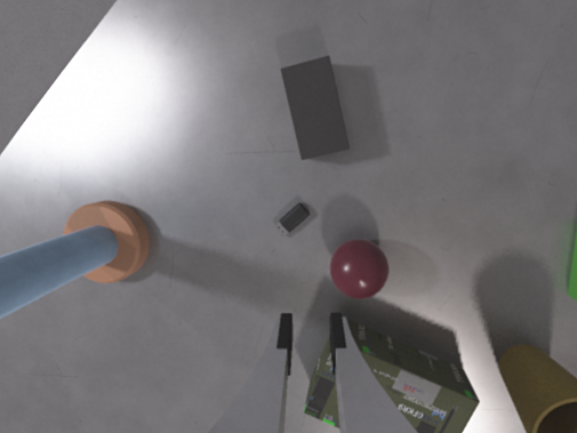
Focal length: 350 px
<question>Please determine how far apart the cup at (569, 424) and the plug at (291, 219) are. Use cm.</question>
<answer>31.3 centimetres</answer>
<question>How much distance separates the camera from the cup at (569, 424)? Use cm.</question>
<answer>30.9 centimetres</answer>
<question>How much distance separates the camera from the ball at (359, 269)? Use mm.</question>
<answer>311 millimetres</answer>
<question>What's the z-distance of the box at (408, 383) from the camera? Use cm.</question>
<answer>33.1 centimetres</answer>
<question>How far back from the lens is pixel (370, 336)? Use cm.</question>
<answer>36.4 centimetres</answer>
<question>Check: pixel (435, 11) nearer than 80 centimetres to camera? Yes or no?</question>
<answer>Yes</answer>
